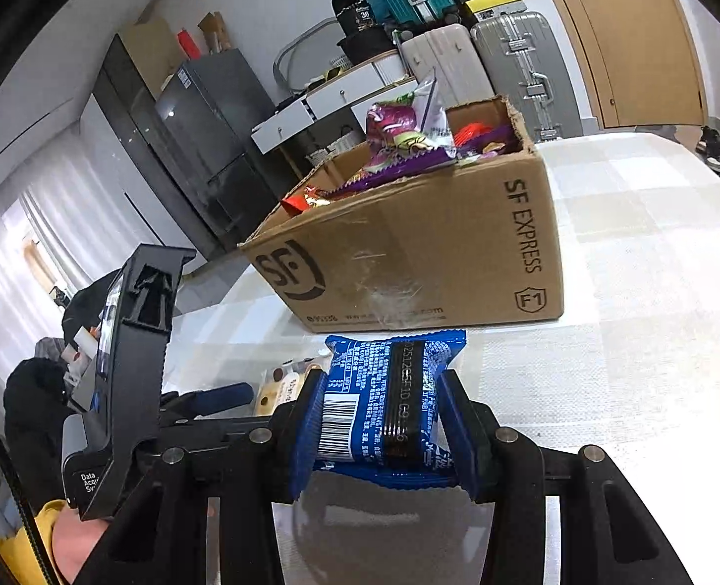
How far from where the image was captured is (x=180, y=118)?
5.371ft

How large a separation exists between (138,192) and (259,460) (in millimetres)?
3425

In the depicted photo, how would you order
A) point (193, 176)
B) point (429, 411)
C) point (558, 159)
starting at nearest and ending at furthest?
1. point (429, 411)
2. point (558, 159)
3. point (193, 176)

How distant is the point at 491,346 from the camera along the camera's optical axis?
0.181m

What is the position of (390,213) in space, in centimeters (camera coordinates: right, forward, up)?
(1.6, 16.2, 4.3)

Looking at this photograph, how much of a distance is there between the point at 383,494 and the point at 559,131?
1.516 metres

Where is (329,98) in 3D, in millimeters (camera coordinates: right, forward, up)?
(-174, 1331, 991)

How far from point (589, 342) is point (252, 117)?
2.183 metres

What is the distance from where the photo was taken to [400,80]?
3.852 feet

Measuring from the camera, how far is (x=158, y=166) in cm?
208.7

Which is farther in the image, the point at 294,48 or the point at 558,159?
the point at 294,48

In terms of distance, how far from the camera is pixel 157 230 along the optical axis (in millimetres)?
2713

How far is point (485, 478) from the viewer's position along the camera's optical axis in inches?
2.37

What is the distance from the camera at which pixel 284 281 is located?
241mm

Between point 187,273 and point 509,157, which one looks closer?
point 509,157

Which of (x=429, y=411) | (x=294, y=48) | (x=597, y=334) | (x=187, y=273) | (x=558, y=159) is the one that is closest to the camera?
(x=429, y=411)

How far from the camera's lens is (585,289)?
0.169 meters

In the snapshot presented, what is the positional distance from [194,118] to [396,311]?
2.180 meters

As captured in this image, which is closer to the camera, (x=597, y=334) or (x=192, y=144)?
(x=597, y=334)

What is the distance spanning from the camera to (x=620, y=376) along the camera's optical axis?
118 millimetres

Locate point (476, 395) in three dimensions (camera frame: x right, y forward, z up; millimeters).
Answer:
(68, 162, -60)

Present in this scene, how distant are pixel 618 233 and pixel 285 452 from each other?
0.902 feet
